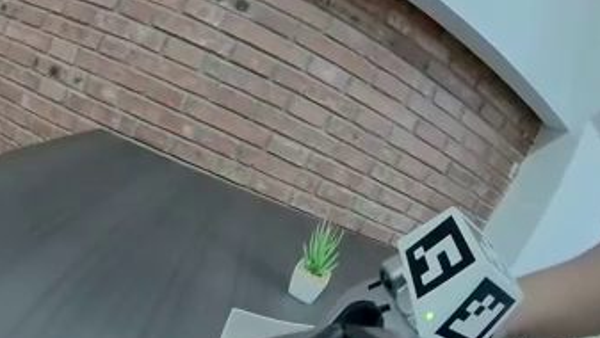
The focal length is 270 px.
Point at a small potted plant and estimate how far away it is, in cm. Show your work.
Pixel: (314, 269)
Endpoints: (299, 297), (333, 229)
Size in the image = √((333 − 299)² + (297 − 229)²) = 76 px
True size ≈ 11.7 cm
Depth = focal length × true size ÷ size in the image = 270 × 11.7 ÷ 76 = 41.6 cm
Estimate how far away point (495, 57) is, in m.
0.643
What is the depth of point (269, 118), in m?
0.685
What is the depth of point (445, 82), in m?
0.748
